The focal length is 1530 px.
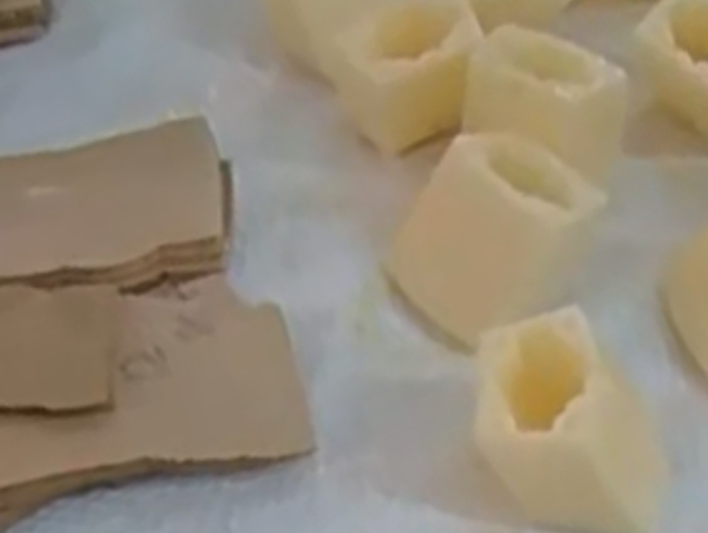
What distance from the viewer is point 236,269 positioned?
0.386 meters

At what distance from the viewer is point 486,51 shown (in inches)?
15.52

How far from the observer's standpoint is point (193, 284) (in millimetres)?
379

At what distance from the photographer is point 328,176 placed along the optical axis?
41.6cm

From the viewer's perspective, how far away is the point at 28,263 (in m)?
0.379

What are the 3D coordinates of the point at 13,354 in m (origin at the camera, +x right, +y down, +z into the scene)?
(-0.079, 0.020, 0.349)

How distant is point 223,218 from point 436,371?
2.70 inches

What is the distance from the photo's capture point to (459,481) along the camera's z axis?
34.3cm

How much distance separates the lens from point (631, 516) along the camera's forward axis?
332 mm

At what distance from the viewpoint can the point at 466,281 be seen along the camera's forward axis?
1.234 feet

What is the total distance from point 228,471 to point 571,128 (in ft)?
0.406

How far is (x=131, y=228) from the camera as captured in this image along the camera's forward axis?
385 mm

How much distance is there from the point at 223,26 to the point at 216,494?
0.163m

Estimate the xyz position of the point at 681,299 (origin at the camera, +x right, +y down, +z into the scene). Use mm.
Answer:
(79, 8, 378)

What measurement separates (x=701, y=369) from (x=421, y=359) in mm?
66

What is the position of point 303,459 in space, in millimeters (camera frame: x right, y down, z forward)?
(-11, 44, 347)

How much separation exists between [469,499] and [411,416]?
0.089ft
